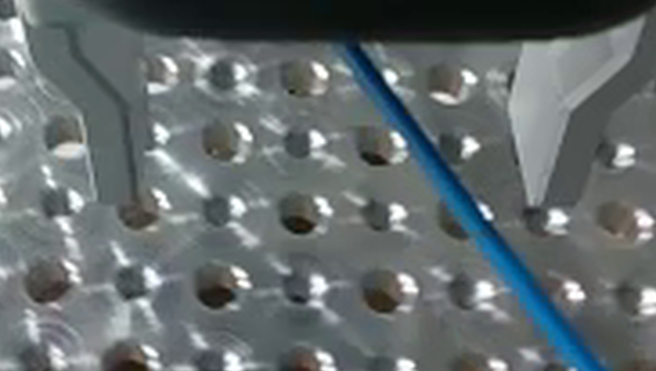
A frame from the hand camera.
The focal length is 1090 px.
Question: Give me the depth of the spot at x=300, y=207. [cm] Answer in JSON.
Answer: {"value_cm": 19.6}

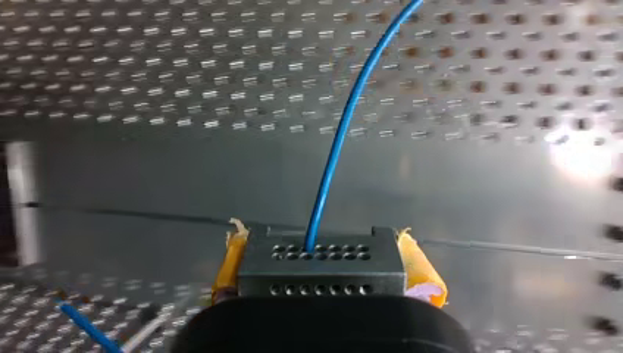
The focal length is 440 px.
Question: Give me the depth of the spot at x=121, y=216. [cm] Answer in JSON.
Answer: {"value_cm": 32.8}

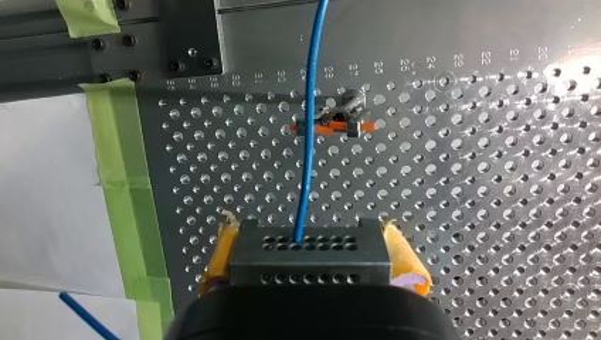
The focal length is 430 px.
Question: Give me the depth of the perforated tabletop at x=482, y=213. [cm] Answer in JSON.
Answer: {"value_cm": 35.9}

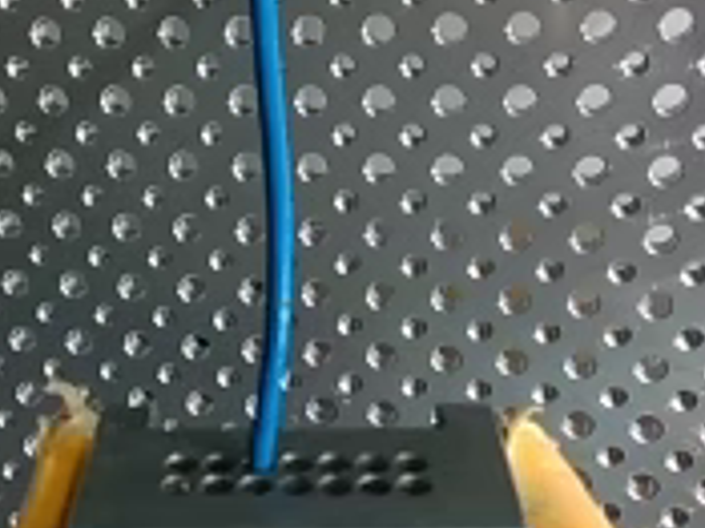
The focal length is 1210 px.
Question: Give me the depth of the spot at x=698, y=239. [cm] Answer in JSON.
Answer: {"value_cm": 35.1}

